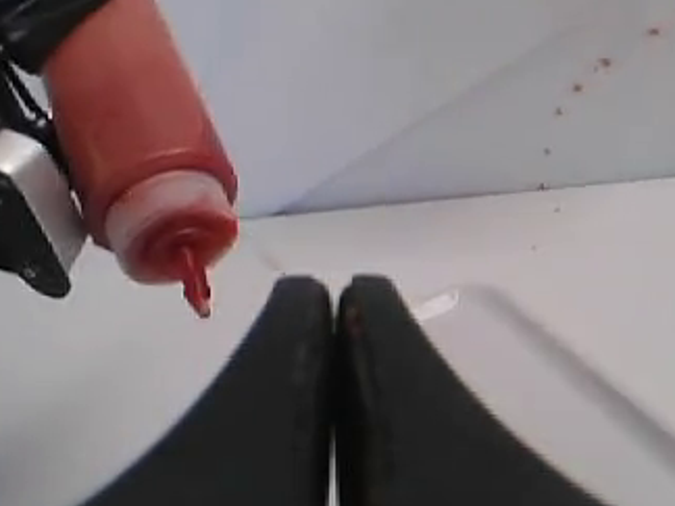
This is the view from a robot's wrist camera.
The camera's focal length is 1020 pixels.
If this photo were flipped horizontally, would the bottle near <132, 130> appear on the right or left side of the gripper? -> right
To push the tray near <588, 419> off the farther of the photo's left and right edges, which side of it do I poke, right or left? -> right
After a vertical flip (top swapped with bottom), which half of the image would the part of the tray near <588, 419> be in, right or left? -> right
